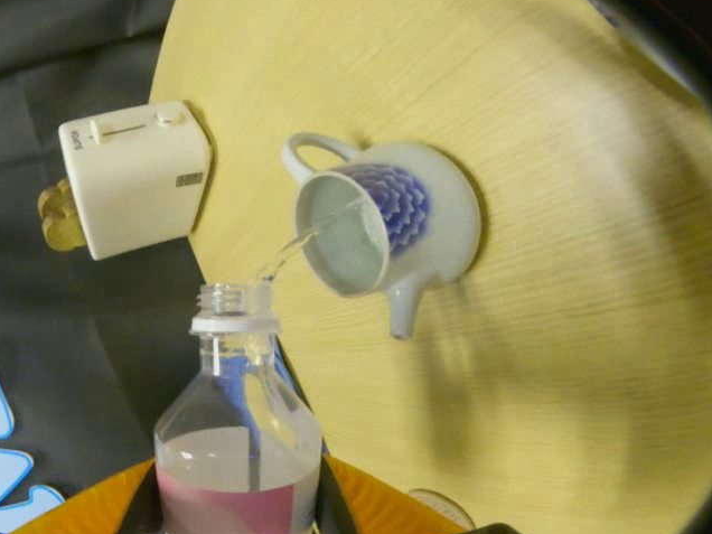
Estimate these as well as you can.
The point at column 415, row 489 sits 28.6 cm from the camera.
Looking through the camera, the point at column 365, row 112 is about 22.3 cm away.
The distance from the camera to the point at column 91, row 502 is 6.7 cm.
